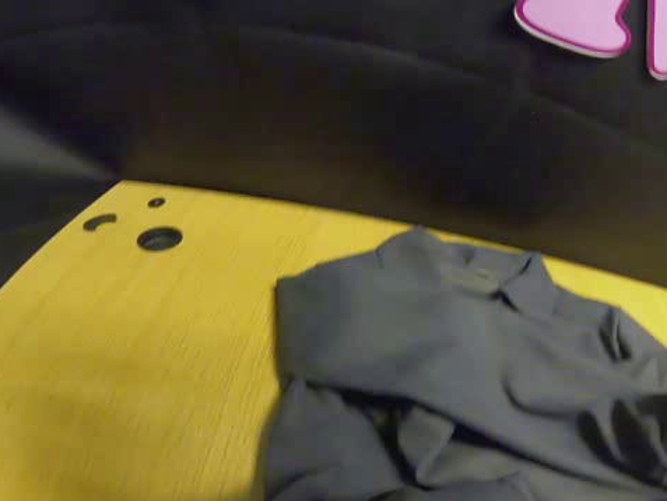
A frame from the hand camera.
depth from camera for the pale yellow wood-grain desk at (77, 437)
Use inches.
10.6 in, roughly.
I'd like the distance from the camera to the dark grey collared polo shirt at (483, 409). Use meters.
Depth: 0.289 m.
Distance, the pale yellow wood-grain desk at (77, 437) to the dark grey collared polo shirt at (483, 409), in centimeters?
roughly 30.8 cm
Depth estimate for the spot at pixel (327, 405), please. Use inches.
The spot at pixel (327, 405) sits about 12.2 in away.
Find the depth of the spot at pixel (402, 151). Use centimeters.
I'd say 49.2 cm.
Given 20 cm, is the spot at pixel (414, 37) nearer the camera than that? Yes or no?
no
